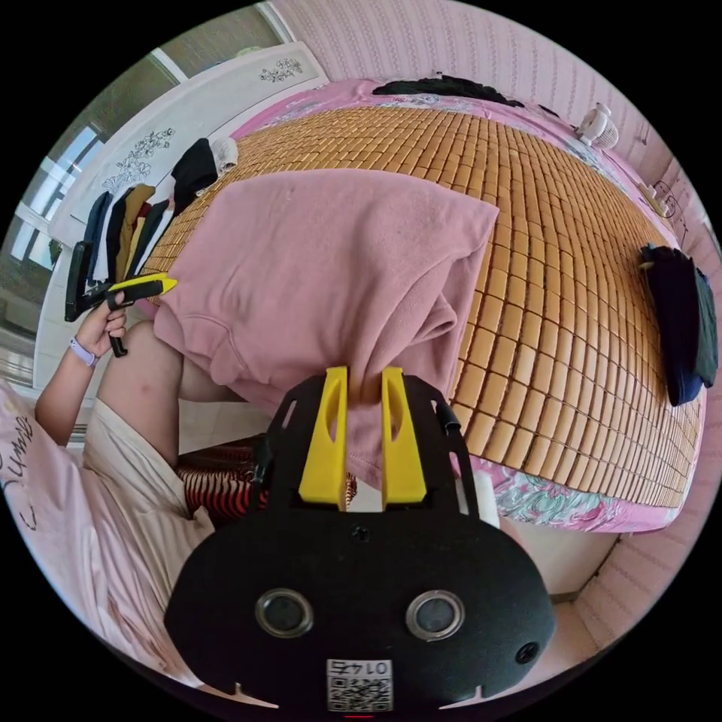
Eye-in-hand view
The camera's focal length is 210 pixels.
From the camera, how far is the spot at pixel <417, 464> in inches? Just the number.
2.6
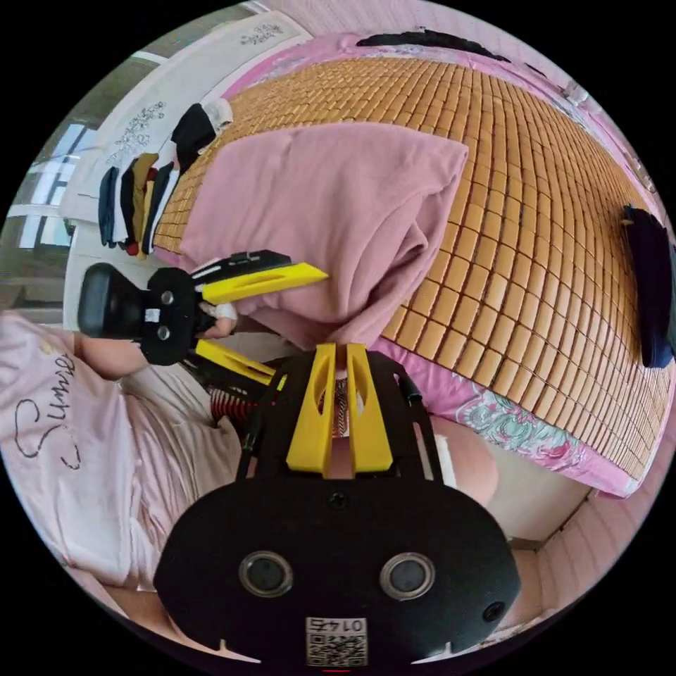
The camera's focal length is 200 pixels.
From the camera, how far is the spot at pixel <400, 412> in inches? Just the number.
2.9
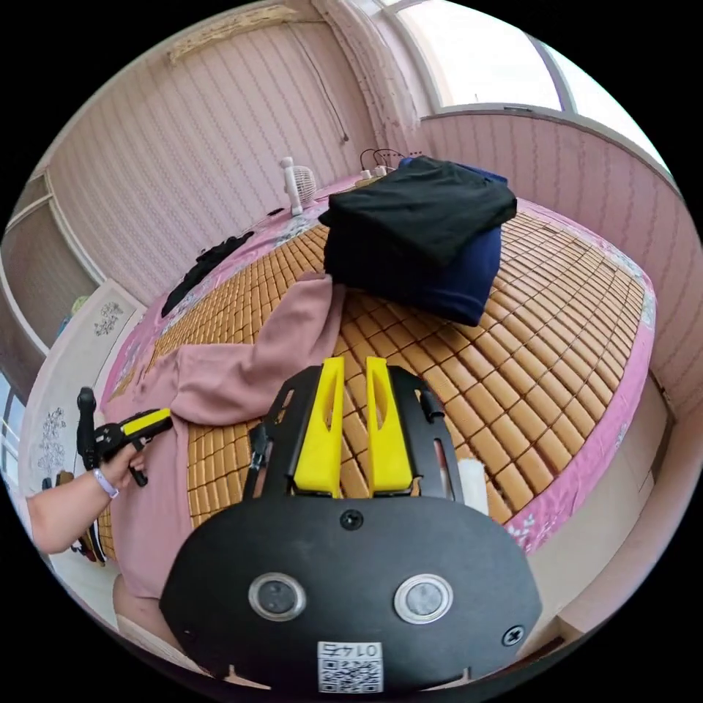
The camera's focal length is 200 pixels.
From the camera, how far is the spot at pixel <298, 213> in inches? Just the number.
33.2
